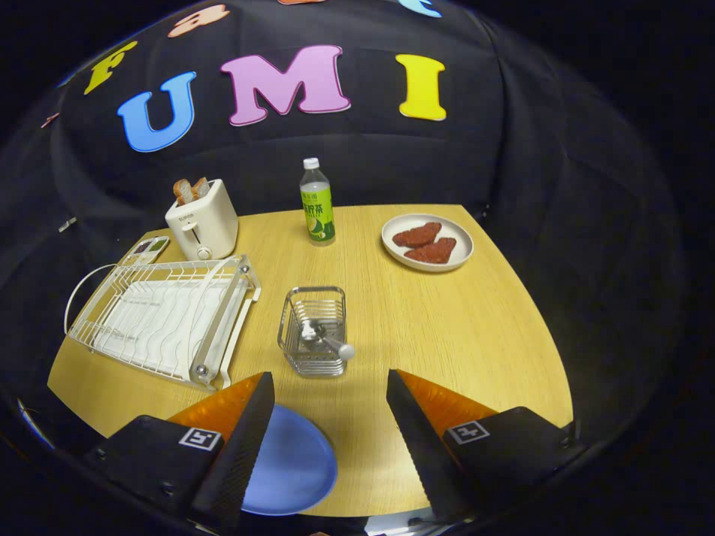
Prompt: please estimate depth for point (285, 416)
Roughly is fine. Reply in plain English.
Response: Estimated at 9 inches.

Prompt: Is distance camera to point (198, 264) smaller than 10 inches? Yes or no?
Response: no

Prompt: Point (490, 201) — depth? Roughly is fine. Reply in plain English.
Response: Somewhere near 33 inches.

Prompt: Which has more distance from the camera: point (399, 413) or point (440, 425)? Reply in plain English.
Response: Point (399, 413) is farther.

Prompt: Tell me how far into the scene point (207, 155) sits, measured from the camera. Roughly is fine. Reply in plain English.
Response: Somewhere near 22 inches.

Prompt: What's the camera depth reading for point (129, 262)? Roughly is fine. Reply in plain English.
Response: It's roughly 20 inches from the lens.

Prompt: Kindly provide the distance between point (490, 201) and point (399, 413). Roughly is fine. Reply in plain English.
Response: Around 39 inches.

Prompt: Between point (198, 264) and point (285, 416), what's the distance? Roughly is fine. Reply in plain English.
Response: I get 13 inches.

